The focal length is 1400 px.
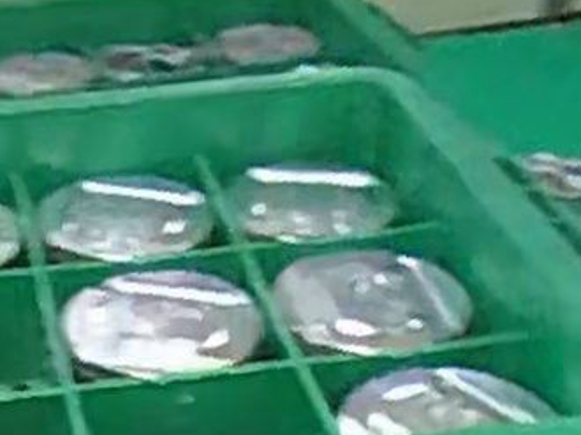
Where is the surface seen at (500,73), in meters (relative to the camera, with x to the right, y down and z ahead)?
(0.190, -0.130, 1.304)

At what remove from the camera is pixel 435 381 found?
0.56 meters

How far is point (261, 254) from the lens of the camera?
0.65 m

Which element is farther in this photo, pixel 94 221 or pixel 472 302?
pixel 94 221

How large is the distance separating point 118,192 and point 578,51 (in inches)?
28.80

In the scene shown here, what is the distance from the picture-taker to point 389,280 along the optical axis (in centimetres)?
62.7

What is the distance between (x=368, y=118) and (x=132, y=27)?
546 millimetres

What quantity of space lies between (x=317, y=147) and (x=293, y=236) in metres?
0.06

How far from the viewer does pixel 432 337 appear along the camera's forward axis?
1.948ft

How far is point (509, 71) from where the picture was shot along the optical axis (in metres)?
1.30

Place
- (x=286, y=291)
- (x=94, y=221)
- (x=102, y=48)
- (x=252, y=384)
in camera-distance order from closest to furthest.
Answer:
(x=252, y=384), (x=286, y=291), (x=94, y=221), (x=102, y=48)

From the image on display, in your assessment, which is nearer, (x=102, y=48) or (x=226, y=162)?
(x=226, y=162)

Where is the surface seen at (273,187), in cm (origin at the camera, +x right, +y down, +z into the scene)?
(-0.9, -1.5, 72.4)

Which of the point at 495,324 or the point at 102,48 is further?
the point at 102,48

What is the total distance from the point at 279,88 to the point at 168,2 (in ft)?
1.61

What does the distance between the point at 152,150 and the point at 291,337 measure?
16.7 cm

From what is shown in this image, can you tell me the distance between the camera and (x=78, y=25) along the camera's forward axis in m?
1.16

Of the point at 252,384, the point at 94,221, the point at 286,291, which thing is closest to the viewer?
the point at 252,384

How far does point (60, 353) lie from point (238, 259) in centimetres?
10.6

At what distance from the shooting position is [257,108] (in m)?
0.70

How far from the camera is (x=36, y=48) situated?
1141 mm

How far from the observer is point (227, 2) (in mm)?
1211

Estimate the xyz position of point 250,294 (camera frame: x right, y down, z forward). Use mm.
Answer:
(-18, 35, 637)
